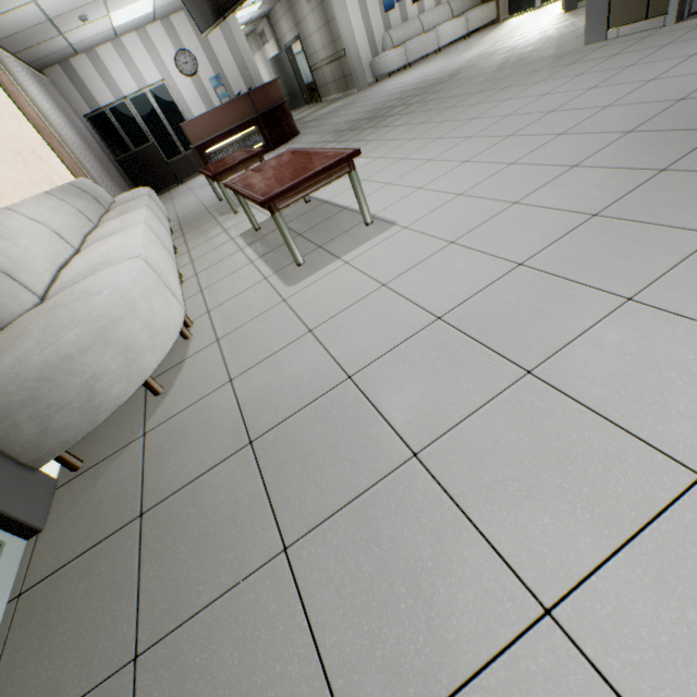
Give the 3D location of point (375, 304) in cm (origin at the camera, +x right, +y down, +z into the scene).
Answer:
(15, -24, 190)

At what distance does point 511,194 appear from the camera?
7.45 ft

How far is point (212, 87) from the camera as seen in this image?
983 centimetres

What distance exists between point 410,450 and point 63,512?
1591 millimetres

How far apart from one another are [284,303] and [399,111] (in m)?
5.51

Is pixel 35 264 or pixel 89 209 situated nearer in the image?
pixel 35 264

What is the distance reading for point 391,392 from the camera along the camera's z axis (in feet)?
4.56

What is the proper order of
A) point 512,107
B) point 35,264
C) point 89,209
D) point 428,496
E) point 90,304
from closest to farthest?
point 428,496
point 90,304
point 35,264
point 512,107
point 89,209

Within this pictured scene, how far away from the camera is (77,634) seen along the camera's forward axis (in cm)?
112

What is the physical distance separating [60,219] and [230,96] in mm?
9298

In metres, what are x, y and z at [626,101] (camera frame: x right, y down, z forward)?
(2.16, -1.92, 2.71)

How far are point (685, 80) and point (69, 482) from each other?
15.8 feet

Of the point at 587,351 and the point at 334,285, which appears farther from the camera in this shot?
the point at 334,285

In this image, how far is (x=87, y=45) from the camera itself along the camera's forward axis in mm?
8086

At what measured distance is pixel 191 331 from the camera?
98.2 inches

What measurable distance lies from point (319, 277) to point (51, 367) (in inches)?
59.6

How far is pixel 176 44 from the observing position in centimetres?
912

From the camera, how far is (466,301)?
1.64 metres

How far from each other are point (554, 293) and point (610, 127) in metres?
1.94

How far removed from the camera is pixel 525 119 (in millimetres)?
3285

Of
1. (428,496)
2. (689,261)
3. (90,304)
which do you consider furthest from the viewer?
(90,304)

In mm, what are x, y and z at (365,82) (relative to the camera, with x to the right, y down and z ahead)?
(554, -8733, 11430)

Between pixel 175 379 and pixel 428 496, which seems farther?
pixel 175 379
